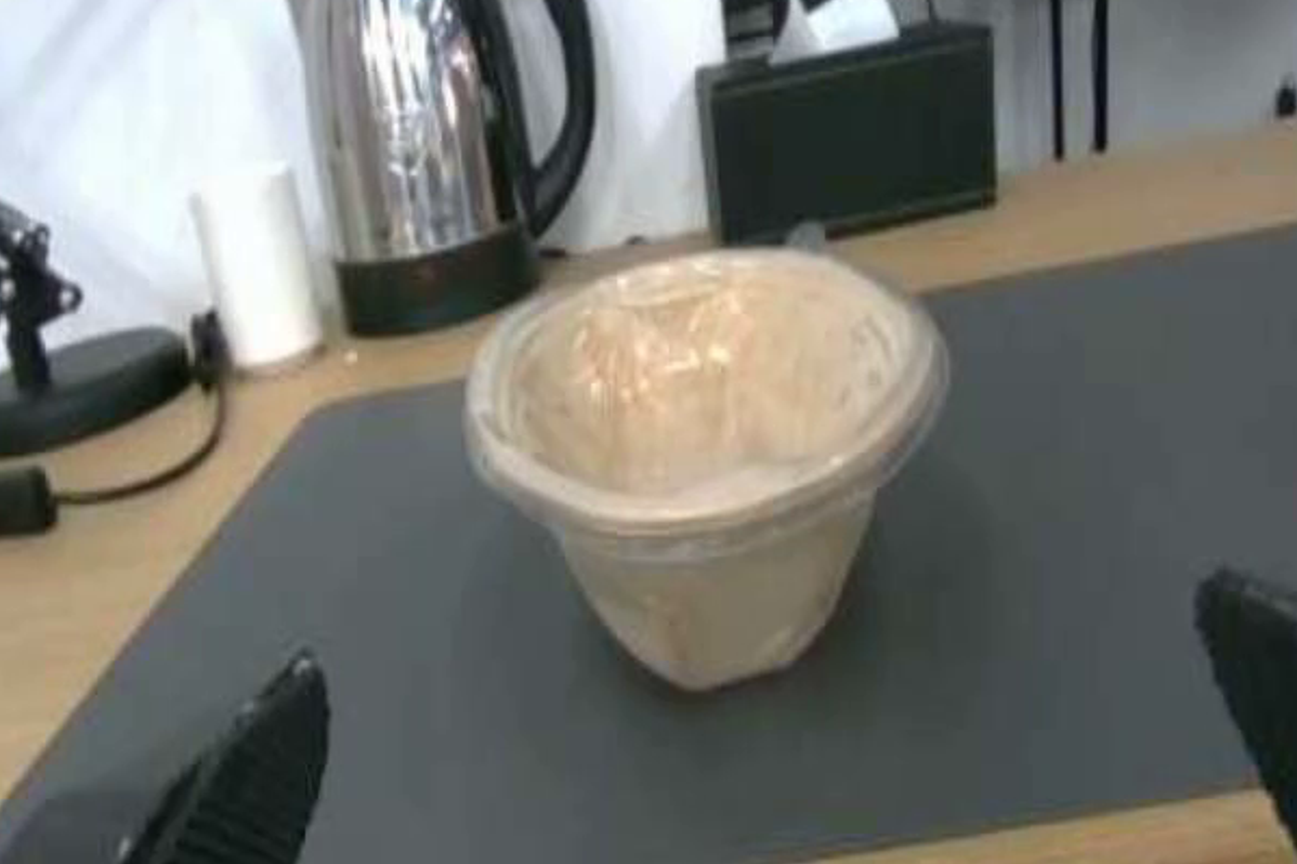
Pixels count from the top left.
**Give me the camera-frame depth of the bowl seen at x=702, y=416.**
Around 405 millimetres.

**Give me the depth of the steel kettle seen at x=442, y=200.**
Around 713 millimetres.

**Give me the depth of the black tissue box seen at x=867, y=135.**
Around 724 millimetres.

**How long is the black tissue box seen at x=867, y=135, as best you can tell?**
Around 203 millimetres.

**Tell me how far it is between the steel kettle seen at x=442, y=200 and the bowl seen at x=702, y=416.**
Around 379 millimetres.

